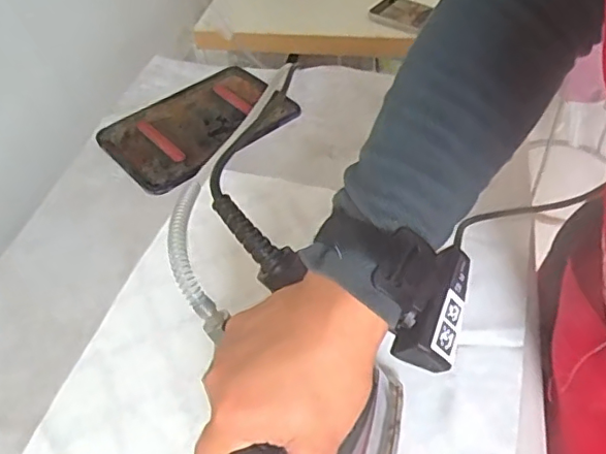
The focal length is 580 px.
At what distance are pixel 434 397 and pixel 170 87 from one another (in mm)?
520

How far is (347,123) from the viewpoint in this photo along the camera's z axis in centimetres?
70.8

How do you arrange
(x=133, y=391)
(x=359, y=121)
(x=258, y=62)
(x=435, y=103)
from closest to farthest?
(x=435, y=103) → (x=133, y=391) → (x=359, y=121) → (x=258, y=62)

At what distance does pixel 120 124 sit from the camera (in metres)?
0.707

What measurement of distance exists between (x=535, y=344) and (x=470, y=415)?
0.086 m

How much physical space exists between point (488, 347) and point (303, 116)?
0.372 meters

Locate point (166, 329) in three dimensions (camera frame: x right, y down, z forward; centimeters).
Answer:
(-11.8, 8.9, 50.1)

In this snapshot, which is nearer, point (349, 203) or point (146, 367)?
point (349, 203)

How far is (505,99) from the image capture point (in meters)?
0.294

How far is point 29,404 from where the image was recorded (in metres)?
0.467

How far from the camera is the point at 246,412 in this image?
0.937ft

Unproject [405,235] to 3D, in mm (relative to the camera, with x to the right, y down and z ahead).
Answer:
(53, 4, 296)

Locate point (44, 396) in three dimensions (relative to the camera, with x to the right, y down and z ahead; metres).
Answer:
(-0.210, 0.138, 0.472)

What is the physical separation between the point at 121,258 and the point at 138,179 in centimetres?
11.8

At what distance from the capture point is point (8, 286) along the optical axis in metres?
0.546

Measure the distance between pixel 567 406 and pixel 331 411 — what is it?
0.195m

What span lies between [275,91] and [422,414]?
42.1 cm

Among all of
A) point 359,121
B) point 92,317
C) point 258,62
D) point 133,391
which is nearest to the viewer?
point 133,391

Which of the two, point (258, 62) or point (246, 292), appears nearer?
point (246, 292)

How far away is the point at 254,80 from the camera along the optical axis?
760mm

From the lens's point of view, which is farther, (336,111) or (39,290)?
(336,111)

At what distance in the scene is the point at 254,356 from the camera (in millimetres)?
303

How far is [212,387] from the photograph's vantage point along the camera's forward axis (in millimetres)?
300
